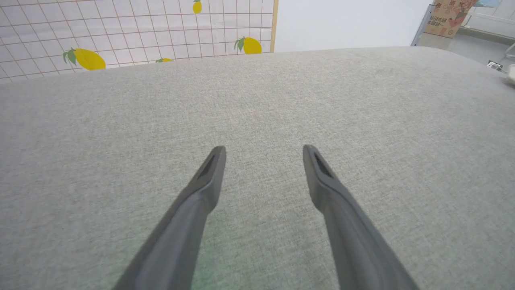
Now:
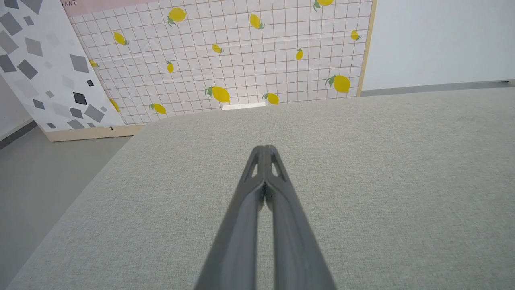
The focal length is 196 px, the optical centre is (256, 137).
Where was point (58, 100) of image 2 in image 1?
out of view
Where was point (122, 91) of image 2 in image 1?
out of view
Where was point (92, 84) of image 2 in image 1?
out of view
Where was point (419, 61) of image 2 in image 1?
[324, 28]
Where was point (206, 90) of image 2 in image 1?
[65, 55]
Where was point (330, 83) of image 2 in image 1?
[240, 47]
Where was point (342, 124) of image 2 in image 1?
[240, 82]
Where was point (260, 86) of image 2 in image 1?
[149, 48]
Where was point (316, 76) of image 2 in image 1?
[222, 37]
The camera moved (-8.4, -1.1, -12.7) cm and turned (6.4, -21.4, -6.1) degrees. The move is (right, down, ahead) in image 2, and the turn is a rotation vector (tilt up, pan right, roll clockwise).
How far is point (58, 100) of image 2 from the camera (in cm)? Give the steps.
In image 1: out of view, so can't triangulate
Depth by eye ≈ 97.7 cm
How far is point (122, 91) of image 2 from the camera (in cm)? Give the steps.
In image 1: out of view, so can't triangulate
Depth by eye ≈ 95.1 cm
